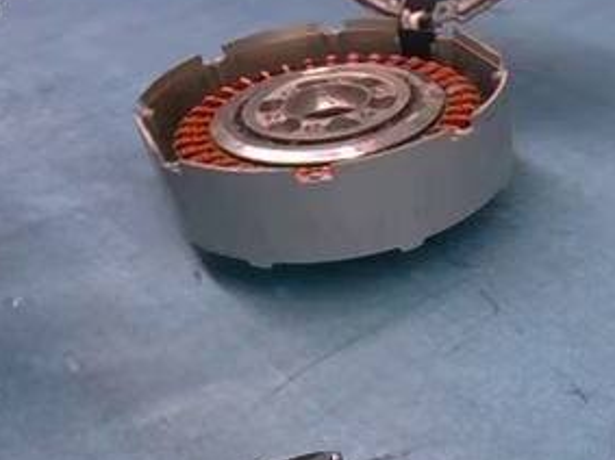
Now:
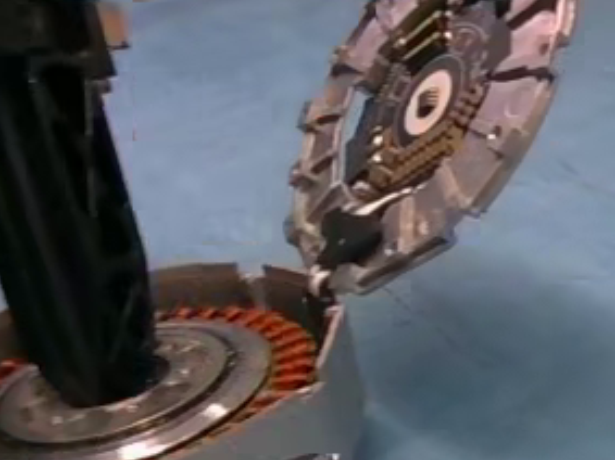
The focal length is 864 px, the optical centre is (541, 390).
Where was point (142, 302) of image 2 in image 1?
moved
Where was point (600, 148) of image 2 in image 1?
[582, 49]
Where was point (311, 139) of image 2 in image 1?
moved
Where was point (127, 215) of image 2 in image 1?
moved
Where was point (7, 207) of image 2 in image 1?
moved
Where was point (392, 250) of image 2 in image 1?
moved
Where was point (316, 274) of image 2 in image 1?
moved
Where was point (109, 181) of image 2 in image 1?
moved
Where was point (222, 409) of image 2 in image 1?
moved
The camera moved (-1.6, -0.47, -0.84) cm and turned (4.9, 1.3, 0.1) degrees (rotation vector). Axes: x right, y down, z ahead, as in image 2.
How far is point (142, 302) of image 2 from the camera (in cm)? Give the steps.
Same point in image 1: it moved, so can't triangulate
Depth: about 16.7 cm
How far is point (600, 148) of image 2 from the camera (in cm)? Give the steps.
Same point in image 1: (582, 49)
Lens distortion: small
Without the rotation = (582, 49) rotated by (-4.9, -1.3, -0.1) degrees = (561, 132)
Parallax in x = 561 - 600 = -39 px
Pixels from centre = 561 - 541 = 20 px
Depth = (focal length * move right - pixels from centre * move ahead) / parallax = (864 * (-1.6) - 20 * (-0.84)) / (-39) = (-1382.4 - (-16.8)) / (-39) = -1365.6 / (-39) = 35.0 cm
